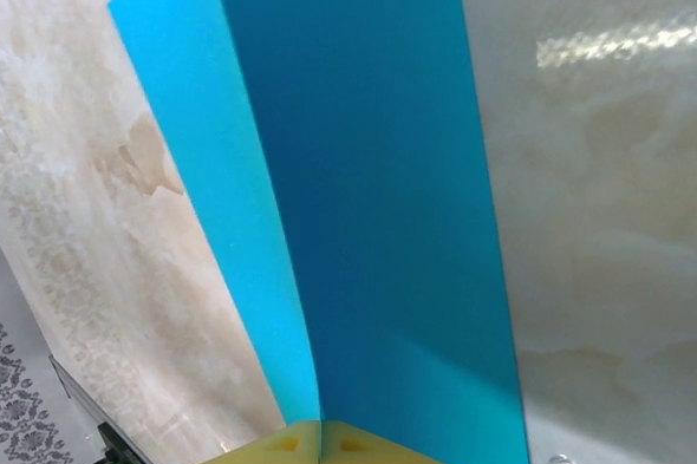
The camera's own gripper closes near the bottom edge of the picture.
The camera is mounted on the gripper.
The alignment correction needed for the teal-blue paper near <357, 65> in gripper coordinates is 0.5 cm right and 7.0 cm up.
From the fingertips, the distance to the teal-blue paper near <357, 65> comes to 7.0 cm.
